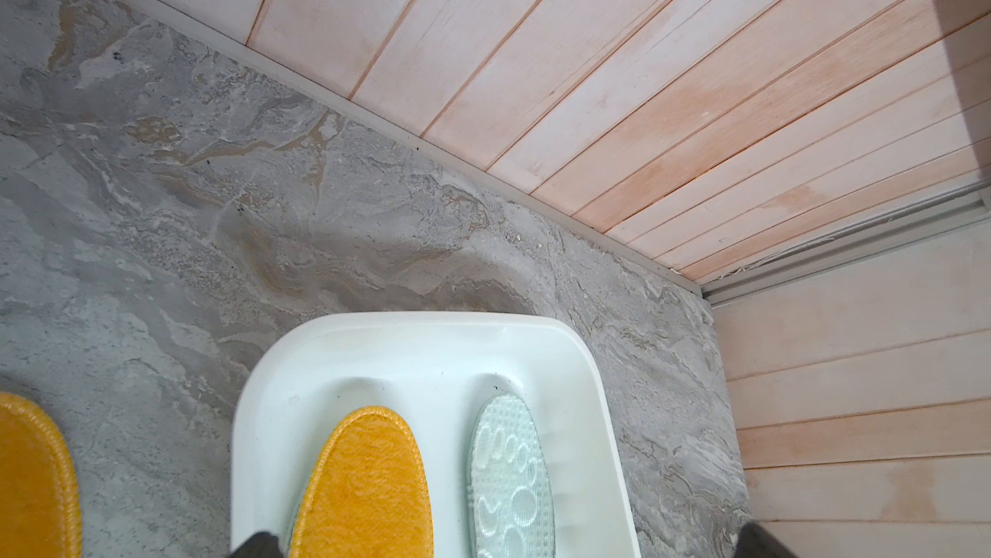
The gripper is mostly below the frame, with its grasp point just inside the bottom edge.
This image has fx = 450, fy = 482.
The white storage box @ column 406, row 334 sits 7 inches from the gripper's fingertips.
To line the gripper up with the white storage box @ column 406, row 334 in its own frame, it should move 2 inches to the left and 2 inches down.
